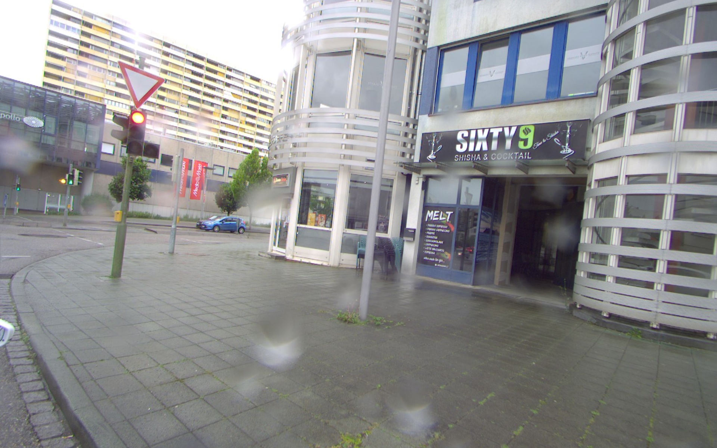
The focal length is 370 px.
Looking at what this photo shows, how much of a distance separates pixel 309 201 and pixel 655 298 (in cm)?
1428

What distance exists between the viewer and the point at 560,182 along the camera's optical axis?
35.7 feet

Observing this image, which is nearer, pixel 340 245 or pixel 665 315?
pixel 665 315

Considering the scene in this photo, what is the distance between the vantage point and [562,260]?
14919mm

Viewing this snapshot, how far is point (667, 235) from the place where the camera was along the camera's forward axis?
20.1 ft

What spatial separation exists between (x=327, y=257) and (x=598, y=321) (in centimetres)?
807

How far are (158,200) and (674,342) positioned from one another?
57.1m

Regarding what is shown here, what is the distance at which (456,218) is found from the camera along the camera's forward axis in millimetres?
11001

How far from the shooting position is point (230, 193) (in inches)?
2102

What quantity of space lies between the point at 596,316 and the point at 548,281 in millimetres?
9721

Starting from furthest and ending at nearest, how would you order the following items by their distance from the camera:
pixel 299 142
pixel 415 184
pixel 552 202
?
1. pixel 552 202
2. pixel 299 142
3. pixel 415 184

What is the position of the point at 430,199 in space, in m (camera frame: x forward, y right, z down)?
(11.60, 2.20, -1.03)

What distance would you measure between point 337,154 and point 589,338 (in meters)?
8.87

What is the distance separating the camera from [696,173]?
5984 mm

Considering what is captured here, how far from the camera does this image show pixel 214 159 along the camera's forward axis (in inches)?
2216

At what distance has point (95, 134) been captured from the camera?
40.8m

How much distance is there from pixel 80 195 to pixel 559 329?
5557 cm

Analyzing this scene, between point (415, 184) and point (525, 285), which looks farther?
point (525, 285)

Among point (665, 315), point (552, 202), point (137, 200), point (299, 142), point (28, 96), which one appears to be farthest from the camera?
point (137, 200)

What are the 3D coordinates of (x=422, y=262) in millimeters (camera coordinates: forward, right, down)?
(11664, 1974, 869)

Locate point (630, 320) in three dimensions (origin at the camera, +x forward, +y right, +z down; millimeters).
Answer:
(6467, 4749, 1463)

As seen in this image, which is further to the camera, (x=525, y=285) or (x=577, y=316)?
(x=525, y=285)

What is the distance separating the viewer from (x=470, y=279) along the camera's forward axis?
10563 mm
